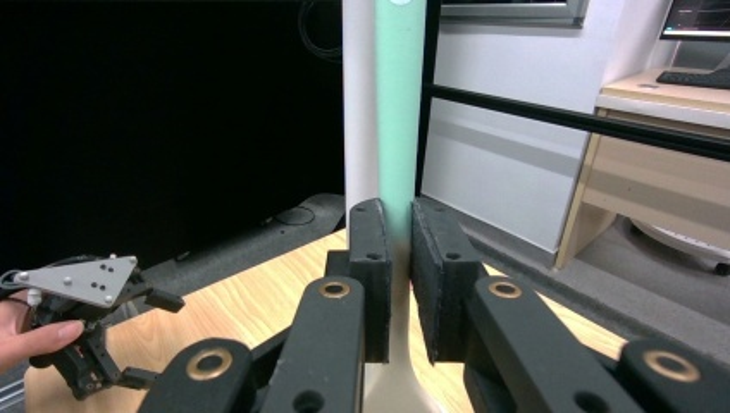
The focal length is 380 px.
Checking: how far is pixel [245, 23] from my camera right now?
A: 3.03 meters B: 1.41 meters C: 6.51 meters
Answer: B
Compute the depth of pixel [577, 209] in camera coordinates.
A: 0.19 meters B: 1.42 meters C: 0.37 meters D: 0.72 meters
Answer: B
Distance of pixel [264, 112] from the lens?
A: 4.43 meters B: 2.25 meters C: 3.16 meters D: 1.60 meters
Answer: D
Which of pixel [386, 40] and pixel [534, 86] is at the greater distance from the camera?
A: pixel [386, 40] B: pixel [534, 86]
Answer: B
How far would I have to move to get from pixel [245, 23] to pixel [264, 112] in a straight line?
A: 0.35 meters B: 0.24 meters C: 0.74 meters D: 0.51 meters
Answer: A
